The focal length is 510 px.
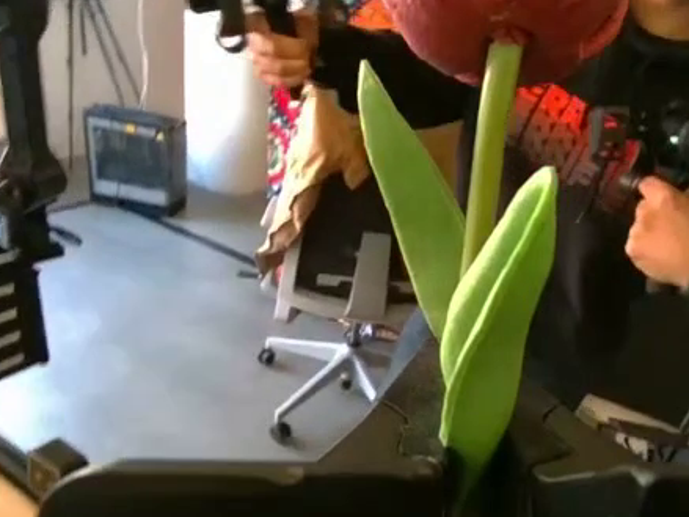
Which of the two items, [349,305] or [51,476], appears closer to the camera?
[51,476]

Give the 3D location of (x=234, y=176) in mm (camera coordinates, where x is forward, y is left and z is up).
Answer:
(3777, 772, 582)

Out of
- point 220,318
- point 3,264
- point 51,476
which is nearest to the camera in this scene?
point 51,476

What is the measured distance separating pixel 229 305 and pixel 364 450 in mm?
2744

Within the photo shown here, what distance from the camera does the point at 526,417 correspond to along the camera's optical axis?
67mm

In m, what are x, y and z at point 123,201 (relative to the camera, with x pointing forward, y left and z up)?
(3.659, 1.486, 0.381)

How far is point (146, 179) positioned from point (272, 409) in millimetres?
2138

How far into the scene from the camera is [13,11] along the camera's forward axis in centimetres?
73.8

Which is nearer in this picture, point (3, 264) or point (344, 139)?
point (3, 264)

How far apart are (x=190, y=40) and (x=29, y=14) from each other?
2.969 meters

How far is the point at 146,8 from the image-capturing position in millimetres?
3410

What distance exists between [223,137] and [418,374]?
3.786 m

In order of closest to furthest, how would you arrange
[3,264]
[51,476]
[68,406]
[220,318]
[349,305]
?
[51,476] < [3,264] < [349,305] < [68,406] < [220,318]

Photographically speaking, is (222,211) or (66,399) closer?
(66,399)

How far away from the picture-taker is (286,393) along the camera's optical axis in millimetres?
2151

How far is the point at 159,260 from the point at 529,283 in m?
3.210

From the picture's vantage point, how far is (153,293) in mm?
2753

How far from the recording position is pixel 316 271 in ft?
5.300

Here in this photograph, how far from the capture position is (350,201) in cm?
145.8

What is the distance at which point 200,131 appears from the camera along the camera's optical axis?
3684mm

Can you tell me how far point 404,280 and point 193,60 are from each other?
2.652 m

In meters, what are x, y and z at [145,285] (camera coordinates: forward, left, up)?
(2.810, 1.036, -0.143)

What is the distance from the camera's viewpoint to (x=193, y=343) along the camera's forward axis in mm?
2395
